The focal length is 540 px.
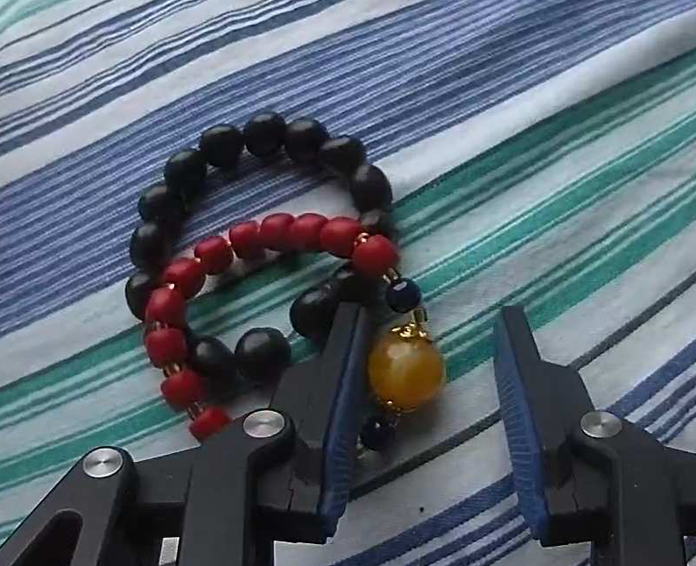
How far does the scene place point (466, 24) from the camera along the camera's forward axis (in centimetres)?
16.2

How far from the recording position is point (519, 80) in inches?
5.99

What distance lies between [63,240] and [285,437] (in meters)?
0.108

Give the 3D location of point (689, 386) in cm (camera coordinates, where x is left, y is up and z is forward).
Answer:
(-8.4, -3.0, 11.5)

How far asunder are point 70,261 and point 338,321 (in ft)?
0.290

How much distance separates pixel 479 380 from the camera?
12.5cm

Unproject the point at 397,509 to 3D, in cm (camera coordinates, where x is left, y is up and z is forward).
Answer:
(-1.0, -5.3, 11.7)

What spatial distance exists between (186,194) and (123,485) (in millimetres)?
95

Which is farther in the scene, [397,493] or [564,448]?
[397,493]

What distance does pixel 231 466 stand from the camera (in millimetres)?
78

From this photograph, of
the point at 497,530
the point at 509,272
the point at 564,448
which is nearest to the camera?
the point at 564,448

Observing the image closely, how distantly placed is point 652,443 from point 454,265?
0.071 meters

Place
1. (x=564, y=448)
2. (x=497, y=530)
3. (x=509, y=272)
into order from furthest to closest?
(x=509, y=272), (x=497, y=530), (x=564, y=448)

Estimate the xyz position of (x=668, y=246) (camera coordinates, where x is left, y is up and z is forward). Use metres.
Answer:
(-0.086, 0.007, 0.128)

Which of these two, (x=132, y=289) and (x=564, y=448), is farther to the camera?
(x=132, y=289)

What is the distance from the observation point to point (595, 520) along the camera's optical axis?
0.236 feet

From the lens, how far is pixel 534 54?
155 millimetres

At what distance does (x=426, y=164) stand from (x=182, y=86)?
86 millimetres

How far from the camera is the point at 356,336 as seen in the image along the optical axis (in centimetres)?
11.4

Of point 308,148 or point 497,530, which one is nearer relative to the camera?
point 497,530

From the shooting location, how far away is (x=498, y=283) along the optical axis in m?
0.132

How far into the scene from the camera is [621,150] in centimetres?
14.0
